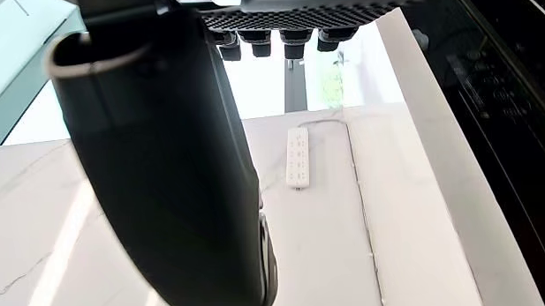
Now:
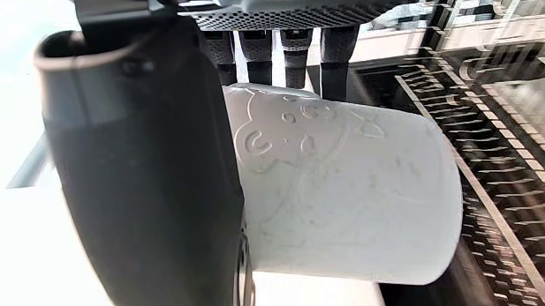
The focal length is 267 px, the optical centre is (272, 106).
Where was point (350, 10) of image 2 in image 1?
on the gripper
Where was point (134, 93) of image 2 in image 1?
on the gripper
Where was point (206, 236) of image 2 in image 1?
on the gripper
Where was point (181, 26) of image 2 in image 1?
on the gripper
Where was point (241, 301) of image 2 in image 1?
on the gripper
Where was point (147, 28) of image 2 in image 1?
on the gripper
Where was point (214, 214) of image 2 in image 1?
on the gripper
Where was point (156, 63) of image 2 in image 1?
on the gripper
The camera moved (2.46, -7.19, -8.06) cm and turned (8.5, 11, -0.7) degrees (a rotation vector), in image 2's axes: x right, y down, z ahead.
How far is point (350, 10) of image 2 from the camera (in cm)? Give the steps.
Match in image 1: it moves with the camera, so can't triangulate
Depth by eye: about 7.3 cm
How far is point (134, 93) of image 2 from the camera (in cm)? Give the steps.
Match in image 1: it moves with the camera, so can't triangulate
Depth by eye: about 4.4 cm
